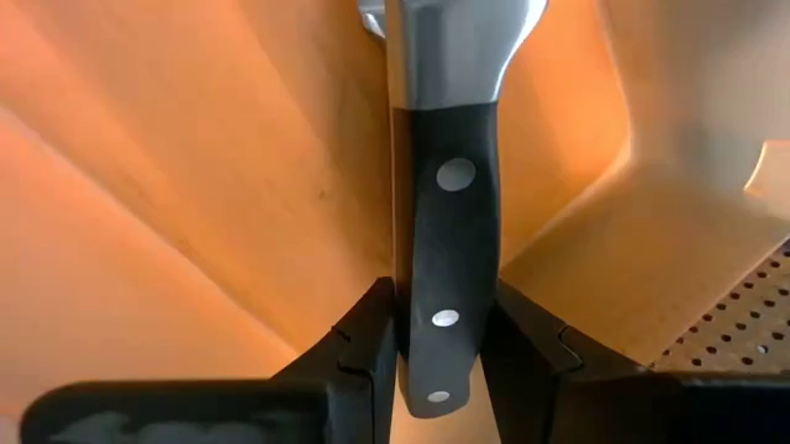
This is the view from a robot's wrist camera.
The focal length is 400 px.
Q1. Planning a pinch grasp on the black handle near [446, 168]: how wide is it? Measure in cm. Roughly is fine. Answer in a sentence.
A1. From the image, the width of the black handle near [446, 168] is estimated at 2 cm.

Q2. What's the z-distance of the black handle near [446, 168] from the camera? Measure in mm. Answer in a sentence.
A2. The black handle near [446, 168] has a depth from the camera of 65 mm.

